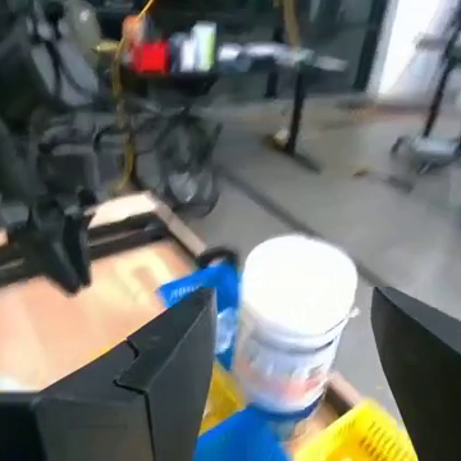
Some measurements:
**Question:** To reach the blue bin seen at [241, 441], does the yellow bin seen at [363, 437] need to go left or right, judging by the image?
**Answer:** left

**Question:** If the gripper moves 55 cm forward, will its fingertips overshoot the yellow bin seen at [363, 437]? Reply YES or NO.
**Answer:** YES

